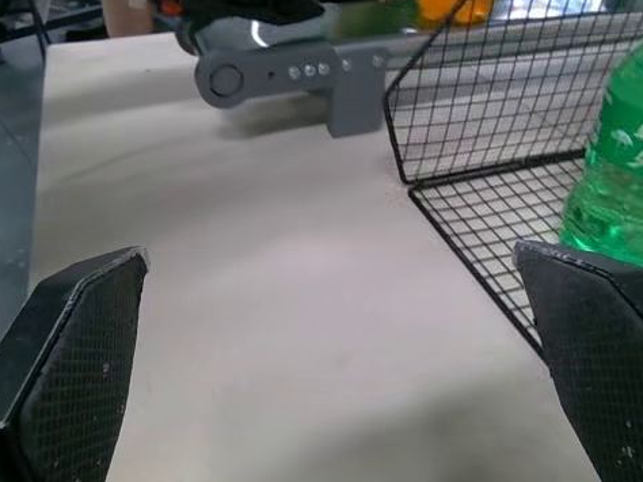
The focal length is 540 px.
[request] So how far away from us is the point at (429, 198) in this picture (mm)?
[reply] 355 millimeters
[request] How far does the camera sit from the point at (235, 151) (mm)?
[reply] 400 millimeters
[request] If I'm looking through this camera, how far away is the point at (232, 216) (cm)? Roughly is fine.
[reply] 34 centimeters
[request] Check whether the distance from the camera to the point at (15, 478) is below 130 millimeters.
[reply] yep
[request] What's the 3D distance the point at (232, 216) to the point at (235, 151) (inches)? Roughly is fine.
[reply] 3 inches
